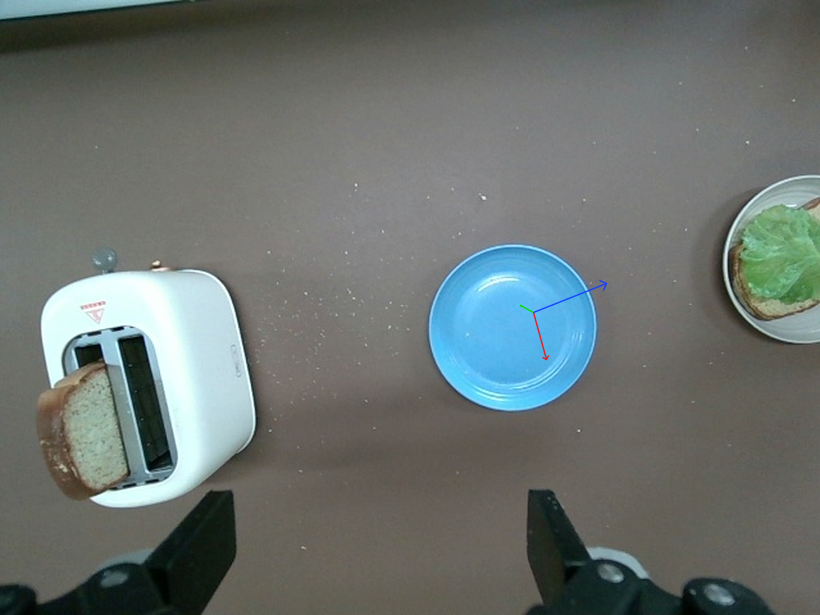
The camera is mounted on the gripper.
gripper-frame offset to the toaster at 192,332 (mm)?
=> left by 208 mm / up by 15 mm / forward by 323 mm
